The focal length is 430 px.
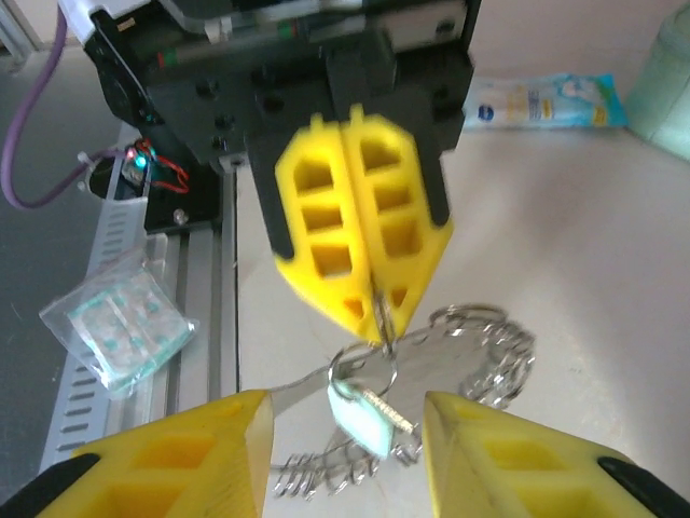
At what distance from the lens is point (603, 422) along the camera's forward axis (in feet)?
0.859

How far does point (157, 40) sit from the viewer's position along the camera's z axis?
0.314 m

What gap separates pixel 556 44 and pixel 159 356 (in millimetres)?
553

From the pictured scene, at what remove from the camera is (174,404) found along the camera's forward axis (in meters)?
0.293

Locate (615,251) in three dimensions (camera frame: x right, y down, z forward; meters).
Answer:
(0.216, -0.006, 0.333)

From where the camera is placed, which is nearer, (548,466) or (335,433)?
(548,466)

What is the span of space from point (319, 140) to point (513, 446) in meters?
0.084

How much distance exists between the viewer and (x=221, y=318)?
0.328m

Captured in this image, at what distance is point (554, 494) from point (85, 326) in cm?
34.5

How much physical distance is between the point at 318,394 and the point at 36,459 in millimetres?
190

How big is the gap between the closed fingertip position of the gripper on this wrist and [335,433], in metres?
0.194

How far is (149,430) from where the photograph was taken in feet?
0.236

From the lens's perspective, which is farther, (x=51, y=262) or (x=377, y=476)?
(x=51, y=262)

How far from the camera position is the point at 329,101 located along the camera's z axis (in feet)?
0.406

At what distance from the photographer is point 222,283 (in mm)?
346

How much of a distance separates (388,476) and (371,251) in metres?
0.195

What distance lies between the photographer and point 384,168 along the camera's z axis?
118 millimetres

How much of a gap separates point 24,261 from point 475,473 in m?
0.439

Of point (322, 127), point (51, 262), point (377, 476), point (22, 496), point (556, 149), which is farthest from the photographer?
point (556, 149)

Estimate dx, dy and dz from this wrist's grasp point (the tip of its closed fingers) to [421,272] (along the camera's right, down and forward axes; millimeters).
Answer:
(20, -30, 22)

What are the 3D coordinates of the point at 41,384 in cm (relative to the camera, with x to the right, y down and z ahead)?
(-22.0, 9.2, 30.6)

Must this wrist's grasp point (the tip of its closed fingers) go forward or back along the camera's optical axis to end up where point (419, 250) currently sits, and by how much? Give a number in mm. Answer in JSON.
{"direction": "forward", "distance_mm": 22}

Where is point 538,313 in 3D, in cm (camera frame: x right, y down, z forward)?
(14.3, 4.0, 30.9)

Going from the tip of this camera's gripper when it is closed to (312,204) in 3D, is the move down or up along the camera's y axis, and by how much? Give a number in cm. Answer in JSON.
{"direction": "up", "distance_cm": 4.8}

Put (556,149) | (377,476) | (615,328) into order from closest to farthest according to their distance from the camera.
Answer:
(377,476) → (615,328) → (556,149)

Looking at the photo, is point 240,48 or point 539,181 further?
point 539,181

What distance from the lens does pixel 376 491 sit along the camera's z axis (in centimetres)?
25.0
